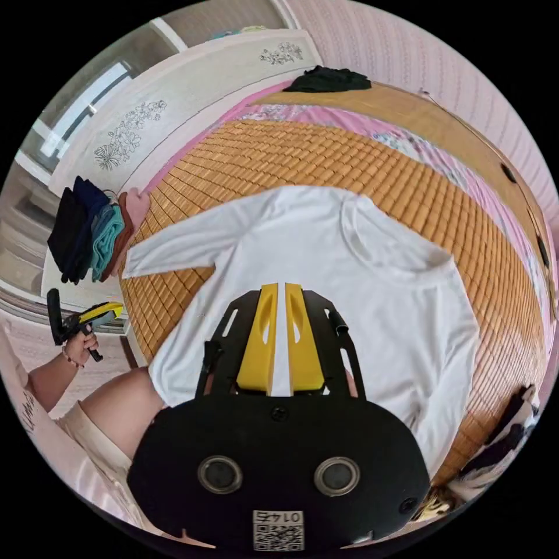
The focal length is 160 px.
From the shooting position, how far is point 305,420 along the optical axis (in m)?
0.041

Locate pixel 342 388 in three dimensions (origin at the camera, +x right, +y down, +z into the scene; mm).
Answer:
(25, 41, 54)

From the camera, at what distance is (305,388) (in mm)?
58

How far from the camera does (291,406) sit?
4.6 centimetres

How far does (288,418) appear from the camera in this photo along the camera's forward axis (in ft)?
0.139

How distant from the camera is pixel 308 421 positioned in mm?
41

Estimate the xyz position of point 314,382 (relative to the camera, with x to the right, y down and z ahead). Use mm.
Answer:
(14, 39, 58)

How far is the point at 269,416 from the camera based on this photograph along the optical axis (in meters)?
0.043

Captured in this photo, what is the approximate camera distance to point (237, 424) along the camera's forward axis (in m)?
0.040

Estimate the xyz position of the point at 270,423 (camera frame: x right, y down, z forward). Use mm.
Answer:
(-3, 44, 41)

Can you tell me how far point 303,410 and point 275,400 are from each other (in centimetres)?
1.0

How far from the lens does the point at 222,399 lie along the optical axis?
47mm

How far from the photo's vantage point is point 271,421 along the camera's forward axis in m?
0.042
